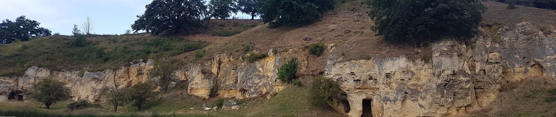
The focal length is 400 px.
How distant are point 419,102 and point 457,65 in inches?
131

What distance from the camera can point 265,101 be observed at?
29953 millimetres

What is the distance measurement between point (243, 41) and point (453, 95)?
72.4 feet

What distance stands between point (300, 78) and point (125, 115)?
13064 millimetres

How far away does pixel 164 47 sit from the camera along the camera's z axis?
45250 millimetres

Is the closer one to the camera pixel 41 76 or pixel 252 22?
pixel 41 76

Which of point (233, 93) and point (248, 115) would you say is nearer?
point (248, 115)

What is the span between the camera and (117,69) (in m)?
40.5

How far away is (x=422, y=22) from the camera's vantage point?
25812 millimetres

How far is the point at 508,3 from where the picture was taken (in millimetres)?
37656

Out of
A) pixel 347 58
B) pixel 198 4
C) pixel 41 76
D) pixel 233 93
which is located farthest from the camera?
pixel 198 4

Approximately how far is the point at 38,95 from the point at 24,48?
17.0 meters

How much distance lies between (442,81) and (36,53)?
144 ft

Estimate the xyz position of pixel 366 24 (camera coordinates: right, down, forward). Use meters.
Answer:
(7.99, -3.06, 35.88)

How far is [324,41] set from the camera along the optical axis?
33594 mm

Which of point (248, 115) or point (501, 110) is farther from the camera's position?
point (248, 115)

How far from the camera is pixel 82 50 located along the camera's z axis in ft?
158

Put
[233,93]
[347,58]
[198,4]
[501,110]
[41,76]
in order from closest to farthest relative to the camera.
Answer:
1. [501,110]
2. [347,58]
3. [233,93]
4. [41,76]
5. [198,4]

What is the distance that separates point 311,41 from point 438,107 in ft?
44.0

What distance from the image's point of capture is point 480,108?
24297 millimetres

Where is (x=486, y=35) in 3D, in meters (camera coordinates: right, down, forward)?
(14.05, -1.53, 26.64)

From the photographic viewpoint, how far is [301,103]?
89.7ft

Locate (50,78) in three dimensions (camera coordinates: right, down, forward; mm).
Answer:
(-24424, 2123, 42562)
